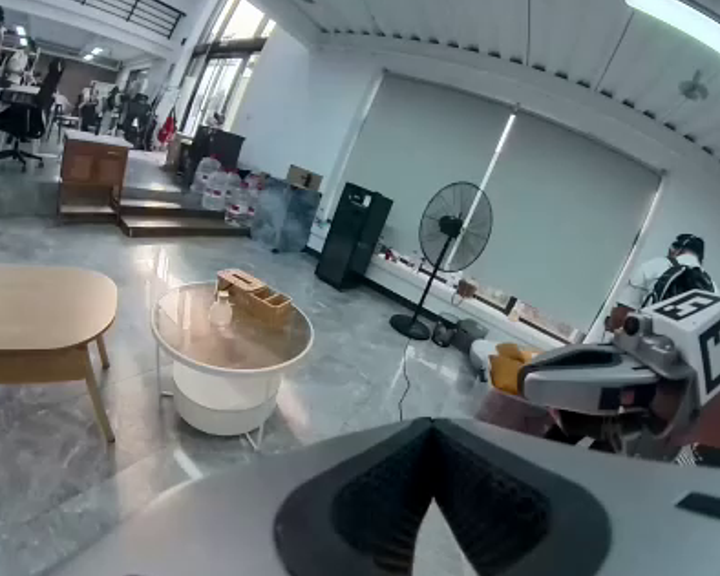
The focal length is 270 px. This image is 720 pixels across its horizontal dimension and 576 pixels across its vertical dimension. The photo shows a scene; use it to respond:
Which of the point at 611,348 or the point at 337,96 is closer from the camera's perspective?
the point at 611,348

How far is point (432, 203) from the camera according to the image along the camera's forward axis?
7.855ft

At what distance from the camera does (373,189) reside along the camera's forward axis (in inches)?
132.21

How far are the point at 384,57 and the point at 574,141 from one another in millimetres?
2566

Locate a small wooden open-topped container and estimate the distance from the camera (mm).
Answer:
(254,297), 1124 mm

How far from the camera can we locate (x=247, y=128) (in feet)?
13.717

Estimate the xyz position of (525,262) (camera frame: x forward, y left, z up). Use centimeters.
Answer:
(260.1, -176.4, 27.7)

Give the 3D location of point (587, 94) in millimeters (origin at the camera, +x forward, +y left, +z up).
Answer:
(1766, -2133, 1977)

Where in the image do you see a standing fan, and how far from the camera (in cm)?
(454,236), 229.6 cm

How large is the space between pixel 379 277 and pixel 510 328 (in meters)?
1.637

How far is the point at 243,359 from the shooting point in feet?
3.064

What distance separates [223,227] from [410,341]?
2.560 meters

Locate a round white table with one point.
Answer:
(227, 383)

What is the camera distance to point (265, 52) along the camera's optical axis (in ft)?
12.789

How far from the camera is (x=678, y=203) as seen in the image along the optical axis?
1560 mm

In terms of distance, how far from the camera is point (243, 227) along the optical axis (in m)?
3.554

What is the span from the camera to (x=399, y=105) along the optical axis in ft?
10.065

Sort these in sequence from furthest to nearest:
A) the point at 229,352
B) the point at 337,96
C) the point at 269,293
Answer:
the point at 337,96
the point at 269,293
the point at 229,352

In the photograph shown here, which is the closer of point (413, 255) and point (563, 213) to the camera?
point (563, 213)

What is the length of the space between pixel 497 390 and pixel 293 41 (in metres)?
5.417
